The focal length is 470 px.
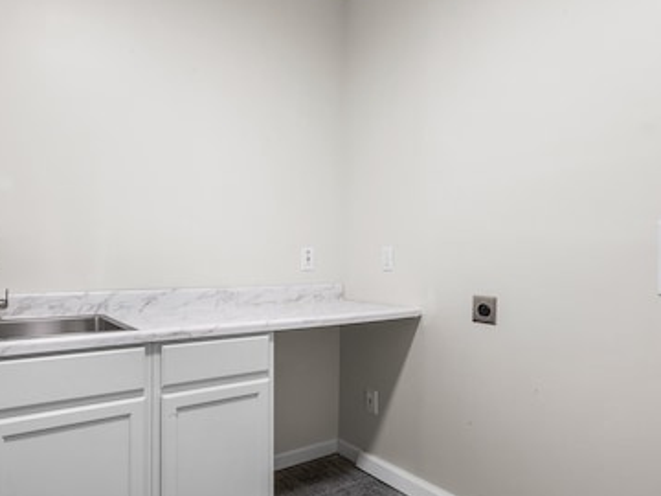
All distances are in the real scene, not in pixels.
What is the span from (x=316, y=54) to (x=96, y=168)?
4.34 ft

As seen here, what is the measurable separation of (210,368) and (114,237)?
2.47ft

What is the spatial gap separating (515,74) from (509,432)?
1350 millimetres

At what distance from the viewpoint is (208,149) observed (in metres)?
2.17

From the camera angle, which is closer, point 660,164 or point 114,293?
point 660,164

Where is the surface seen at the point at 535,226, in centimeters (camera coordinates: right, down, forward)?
(73, -7, 173)

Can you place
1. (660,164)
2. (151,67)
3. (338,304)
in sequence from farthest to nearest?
(338,304)
(151,67)
(660,164)

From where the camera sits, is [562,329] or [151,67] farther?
[151,67]

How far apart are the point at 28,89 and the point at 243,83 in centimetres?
92

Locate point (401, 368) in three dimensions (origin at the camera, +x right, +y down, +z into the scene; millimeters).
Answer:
(329, 571, 2232)

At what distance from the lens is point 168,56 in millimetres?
2052

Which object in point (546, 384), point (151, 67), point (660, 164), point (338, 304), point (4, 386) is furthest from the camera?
point (338, 304)

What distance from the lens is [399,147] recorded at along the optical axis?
2280 millimetres

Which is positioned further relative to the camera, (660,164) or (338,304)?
(338,304)

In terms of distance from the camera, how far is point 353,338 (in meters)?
2.51

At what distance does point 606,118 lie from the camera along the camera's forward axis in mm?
1549

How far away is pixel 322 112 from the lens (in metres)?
2.56

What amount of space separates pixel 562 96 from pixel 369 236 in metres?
1.09

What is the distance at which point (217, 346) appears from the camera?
1.56 m

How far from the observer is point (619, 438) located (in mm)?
1496

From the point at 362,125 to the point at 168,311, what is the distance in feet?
4.46

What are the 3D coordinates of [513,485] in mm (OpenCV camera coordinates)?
(677, 889, 1771)

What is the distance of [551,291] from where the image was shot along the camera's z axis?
168 cm
